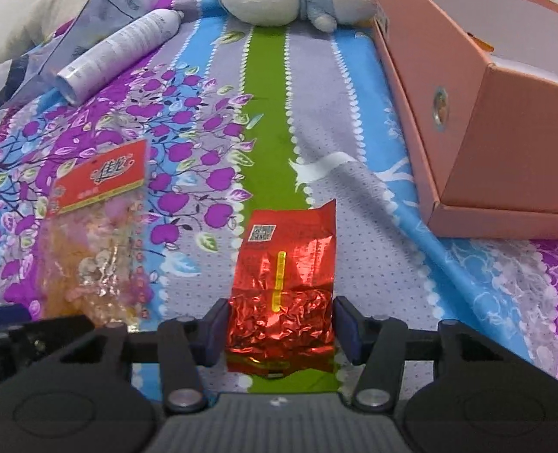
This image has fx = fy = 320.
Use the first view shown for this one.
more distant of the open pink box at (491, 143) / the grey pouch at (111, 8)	grey pouch
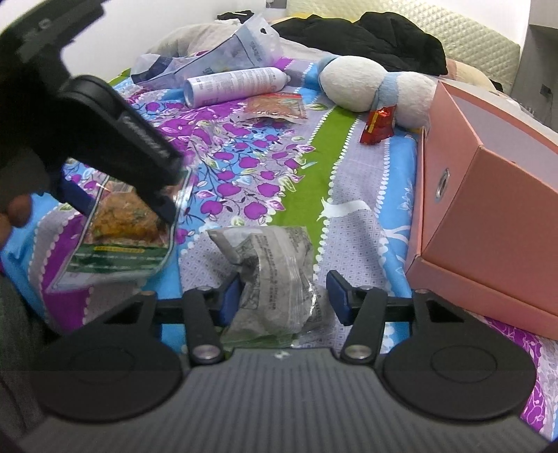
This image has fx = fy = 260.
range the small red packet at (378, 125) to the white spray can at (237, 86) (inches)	10.5
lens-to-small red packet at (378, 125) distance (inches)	13.0
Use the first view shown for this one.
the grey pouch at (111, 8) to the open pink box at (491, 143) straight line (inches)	18.6
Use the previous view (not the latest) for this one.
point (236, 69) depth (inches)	13.0
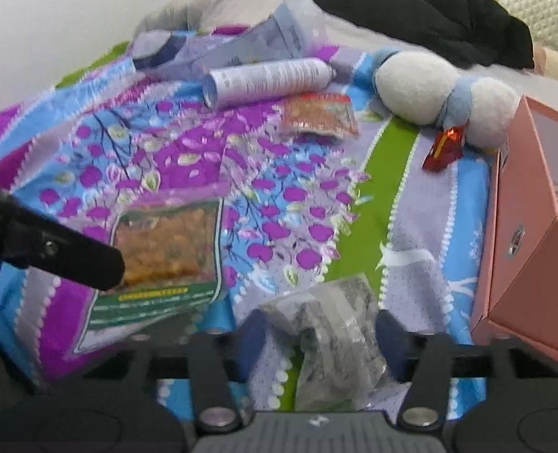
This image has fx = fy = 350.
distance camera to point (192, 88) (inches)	18.8
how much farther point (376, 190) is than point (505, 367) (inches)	11.1
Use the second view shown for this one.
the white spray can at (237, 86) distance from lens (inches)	17.0
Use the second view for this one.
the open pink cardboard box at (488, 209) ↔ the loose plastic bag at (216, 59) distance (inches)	18.7
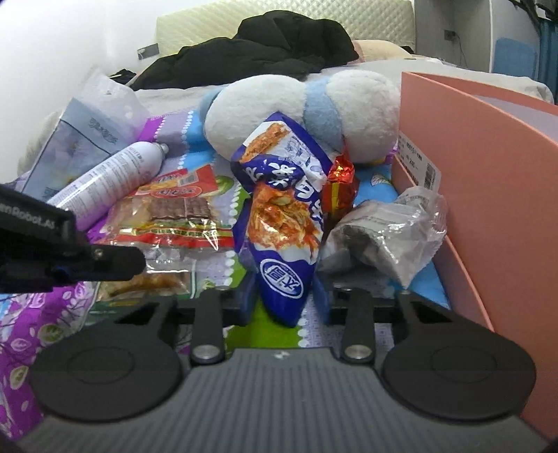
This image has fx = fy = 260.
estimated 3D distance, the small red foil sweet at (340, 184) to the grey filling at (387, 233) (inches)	2.2
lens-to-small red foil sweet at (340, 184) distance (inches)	6.9
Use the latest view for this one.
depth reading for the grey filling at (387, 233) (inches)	5.1
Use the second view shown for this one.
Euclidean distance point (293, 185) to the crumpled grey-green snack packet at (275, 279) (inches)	5.9
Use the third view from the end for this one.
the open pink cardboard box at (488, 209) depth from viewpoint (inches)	4.6
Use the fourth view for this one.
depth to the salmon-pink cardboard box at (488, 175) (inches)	3.9
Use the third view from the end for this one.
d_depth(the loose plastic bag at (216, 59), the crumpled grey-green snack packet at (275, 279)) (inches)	11.1
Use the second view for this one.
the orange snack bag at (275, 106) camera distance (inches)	15.4
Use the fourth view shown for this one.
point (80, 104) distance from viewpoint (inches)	8.8
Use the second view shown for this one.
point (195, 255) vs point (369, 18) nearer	point (195, 255)
